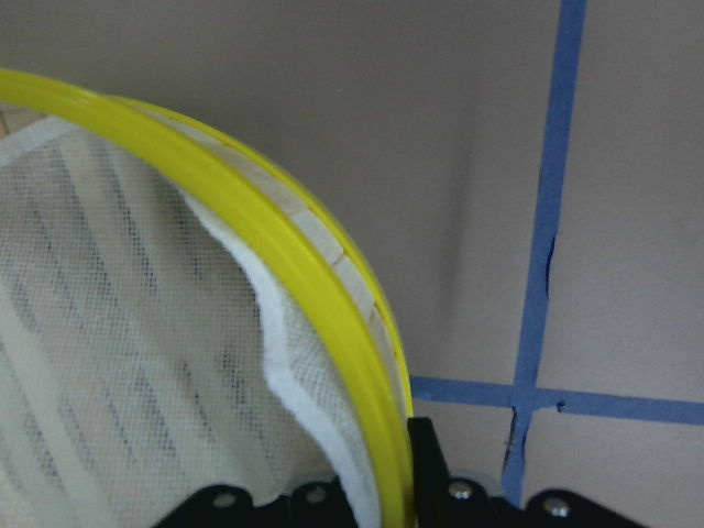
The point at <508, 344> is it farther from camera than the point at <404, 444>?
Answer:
yes
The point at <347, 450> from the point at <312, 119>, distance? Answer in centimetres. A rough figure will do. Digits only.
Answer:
13
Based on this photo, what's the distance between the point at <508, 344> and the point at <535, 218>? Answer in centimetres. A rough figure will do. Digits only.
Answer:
5
